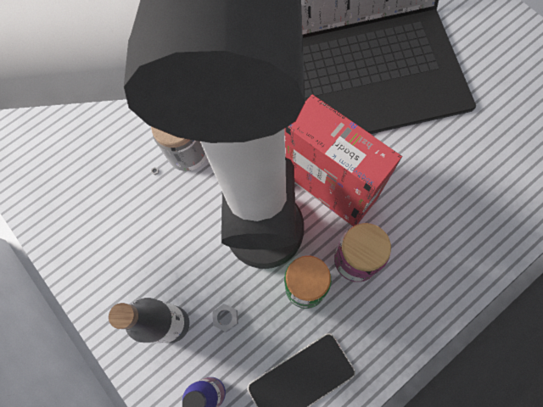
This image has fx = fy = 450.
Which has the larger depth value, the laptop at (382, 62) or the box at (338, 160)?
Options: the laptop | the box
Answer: the laptop
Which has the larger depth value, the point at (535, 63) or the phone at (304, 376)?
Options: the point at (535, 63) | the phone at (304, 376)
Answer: the point at (535, 63)
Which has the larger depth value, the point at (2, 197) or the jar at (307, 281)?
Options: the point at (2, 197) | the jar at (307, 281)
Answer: the point at (2, 197)
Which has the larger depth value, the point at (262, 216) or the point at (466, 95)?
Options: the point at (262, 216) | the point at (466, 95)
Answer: the point at (466, 95)
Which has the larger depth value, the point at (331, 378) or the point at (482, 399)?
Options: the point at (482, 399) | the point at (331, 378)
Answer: the point at (482, 399)
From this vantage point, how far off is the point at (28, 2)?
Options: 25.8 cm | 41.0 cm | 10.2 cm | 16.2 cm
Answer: 25.8 cm
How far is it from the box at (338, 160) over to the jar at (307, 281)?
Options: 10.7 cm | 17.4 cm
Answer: 17.4 cm
